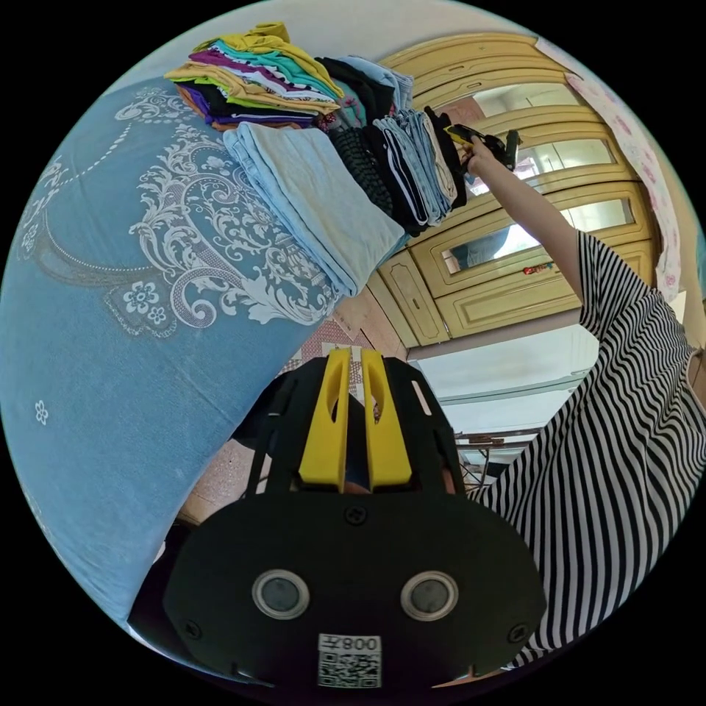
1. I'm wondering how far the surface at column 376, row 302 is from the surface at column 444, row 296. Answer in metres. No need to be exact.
0.5 metres
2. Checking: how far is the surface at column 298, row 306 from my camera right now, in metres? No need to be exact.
0.3 metres
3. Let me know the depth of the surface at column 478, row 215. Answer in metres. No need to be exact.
0.8 metres
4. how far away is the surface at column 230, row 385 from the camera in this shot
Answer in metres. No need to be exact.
0.2 metres
